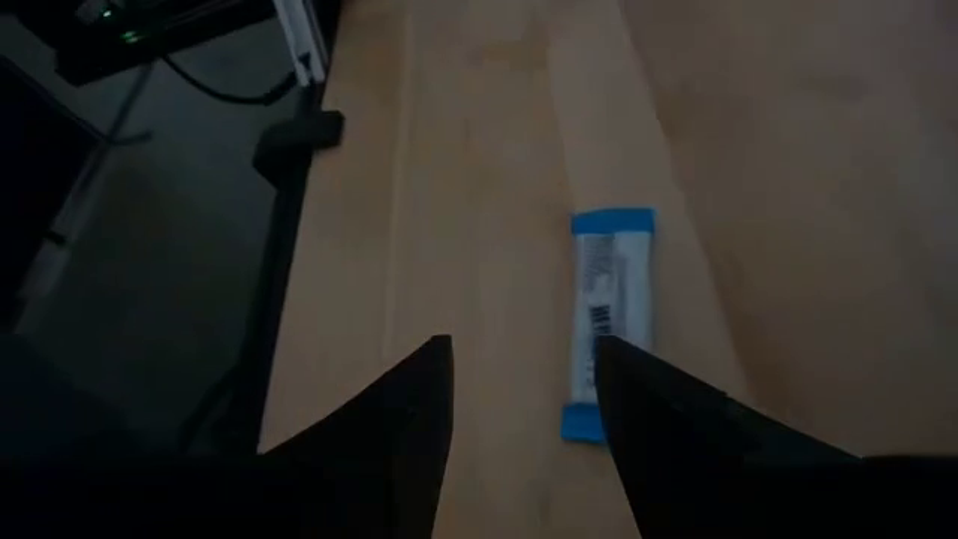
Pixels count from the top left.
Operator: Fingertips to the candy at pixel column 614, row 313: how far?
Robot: The candy at pixel column 614, row 313 is 76 mm away.
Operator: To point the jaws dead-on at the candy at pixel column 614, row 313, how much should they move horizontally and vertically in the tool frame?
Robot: You'd move 37 mm to the right and 20 mm down.
